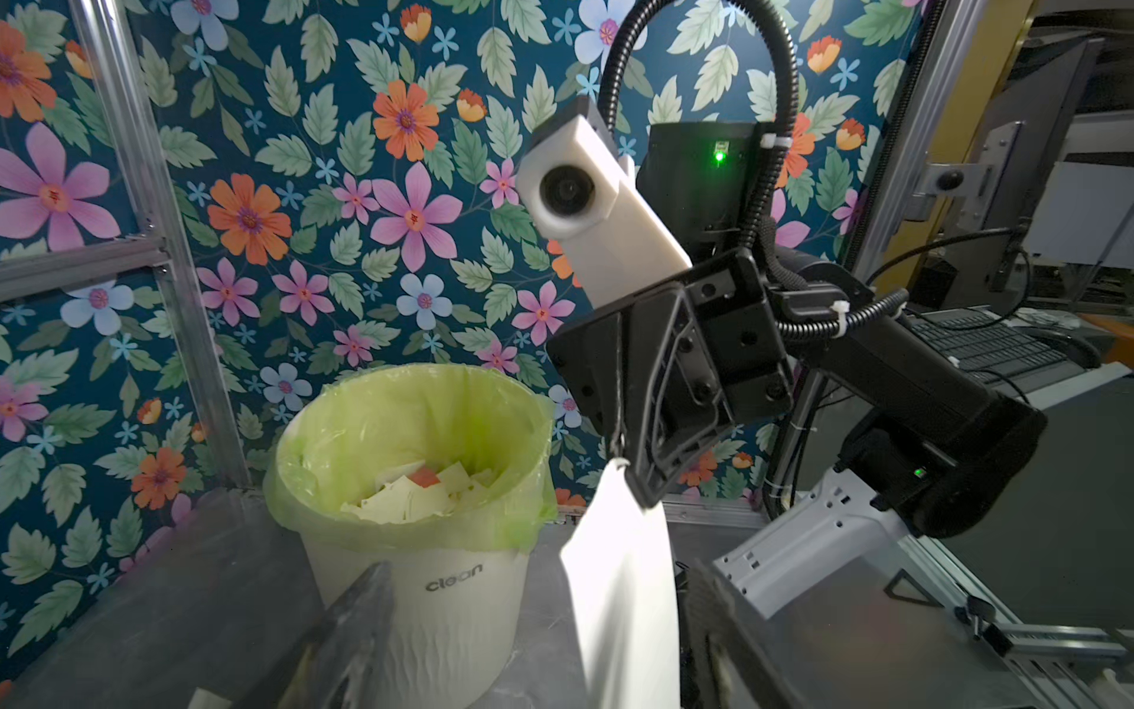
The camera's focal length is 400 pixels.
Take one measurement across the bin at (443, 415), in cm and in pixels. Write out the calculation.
Actual size ≈ 19.6 cm
Edges: (300, 536), (537, 536)
Size in the image = 537 − 300 = 237 px
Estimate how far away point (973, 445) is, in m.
0.311
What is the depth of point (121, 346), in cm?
55.3
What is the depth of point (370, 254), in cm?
60.8
